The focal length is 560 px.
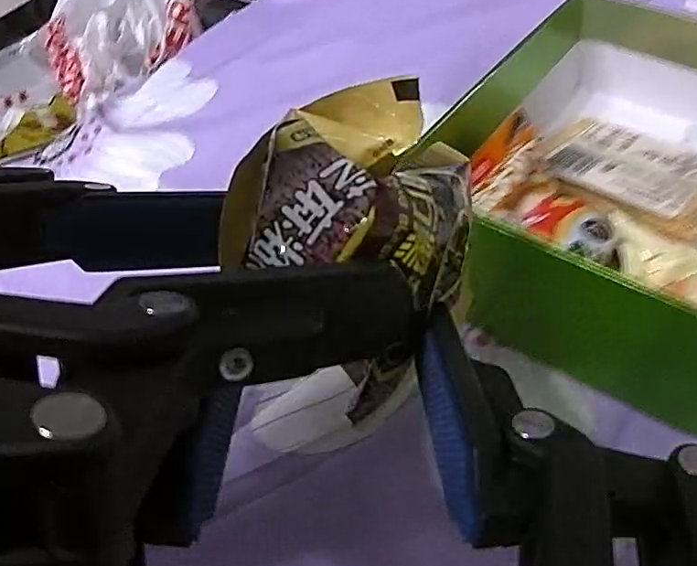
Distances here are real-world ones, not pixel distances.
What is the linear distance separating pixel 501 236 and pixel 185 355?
13.4 cm

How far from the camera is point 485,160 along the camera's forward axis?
0.23 metres

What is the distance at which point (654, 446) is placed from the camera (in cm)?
18.2

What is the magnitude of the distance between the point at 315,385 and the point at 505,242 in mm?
96

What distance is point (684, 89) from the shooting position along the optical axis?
270mm

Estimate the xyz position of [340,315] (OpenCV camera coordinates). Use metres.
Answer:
(-0.001, 0.005, 0.088)

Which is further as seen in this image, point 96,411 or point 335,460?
point 335,460

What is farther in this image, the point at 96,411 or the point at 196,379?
the point at 196,379

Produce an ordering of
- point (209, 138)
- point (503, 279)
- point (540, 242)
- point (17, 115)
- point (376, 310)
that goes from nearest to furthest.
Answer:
point (376, 310), point (540, 242), point (503, 279), point (209, 138), point (17, 115)

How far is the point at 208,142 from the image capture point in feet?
1.10

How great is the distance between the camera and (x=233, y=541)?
18.5 centimetres

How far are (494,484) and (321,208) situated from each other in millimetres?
54

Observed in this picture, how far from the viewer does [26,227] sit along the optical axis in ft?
0.36

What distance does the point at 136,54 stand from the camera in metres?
0.69

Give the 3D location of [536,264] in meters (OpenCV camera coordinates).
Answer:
(0.061, -0.004, 0.175)

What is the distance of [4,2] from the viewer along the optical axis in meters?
1.50

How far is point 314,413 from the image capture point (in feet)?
0.71

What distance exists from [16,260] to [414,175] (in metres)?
0.09

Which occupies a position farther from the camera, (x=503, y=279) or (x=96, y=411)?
(x=503, y=279)

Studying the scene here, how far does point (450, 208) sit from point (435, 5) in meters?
0.36

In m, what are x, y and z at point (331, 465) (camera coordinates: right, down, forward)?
(-0.006, 0.069, 0.202)

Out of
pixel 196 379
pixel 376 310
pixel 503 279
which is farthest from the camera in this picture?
pixel 503 279

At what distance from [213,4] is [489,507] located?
1.48m
